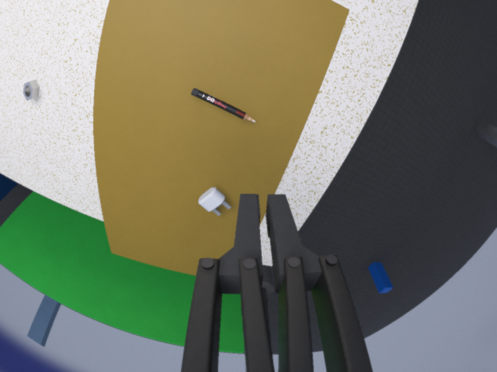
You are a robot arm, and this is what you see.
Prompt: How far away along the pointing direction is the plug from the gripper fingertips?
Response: 15.4 cm.

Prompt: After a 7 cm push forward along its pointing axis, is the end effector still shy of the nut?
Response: Yes.

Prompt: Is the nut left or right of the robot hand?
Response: Left.

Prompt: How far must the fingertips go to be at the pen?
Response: 17.5 cm.

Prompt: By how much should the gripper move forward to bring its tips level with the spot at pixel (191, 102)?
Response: 17.9 cm.

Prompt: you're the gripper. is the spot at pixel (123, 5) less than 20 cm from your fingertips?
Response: No.

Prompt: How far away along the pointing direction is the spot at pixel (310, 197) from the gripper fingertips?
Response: 17.8 cm.

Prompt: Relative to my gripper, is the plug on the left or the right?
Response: Left.

